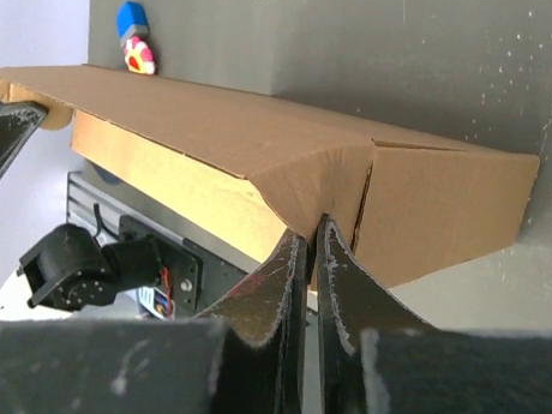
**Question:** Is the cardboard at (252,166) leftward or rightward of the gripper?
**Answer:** left

